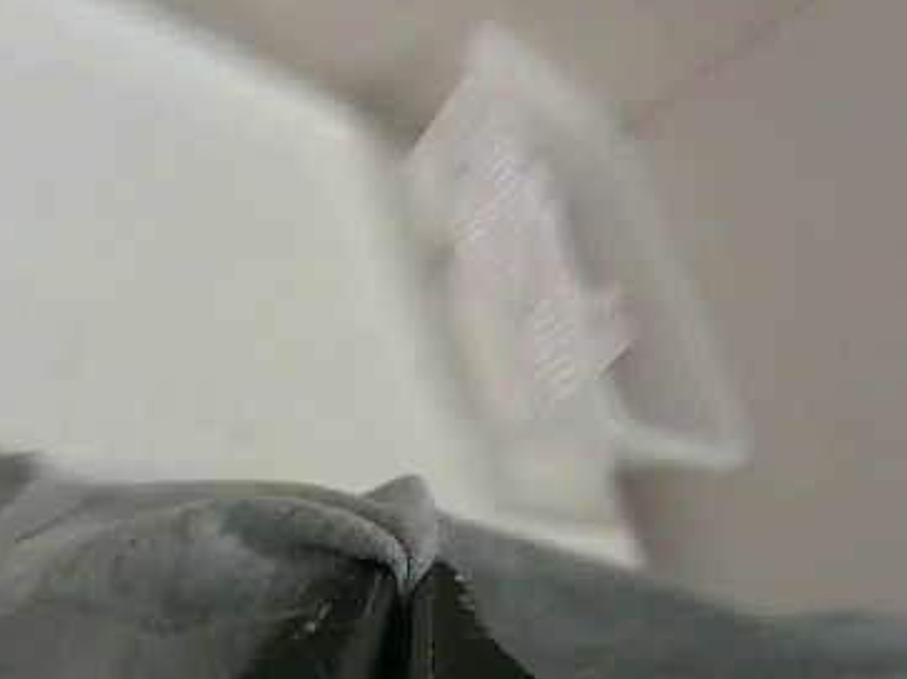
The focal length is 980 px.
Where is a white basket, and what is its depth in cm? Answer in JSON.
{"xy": [573, 370], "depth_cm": 68.3}
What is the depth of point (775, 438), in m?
0.82
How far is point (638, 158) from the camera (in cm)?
91.6
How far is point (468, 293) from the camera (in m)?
0.75
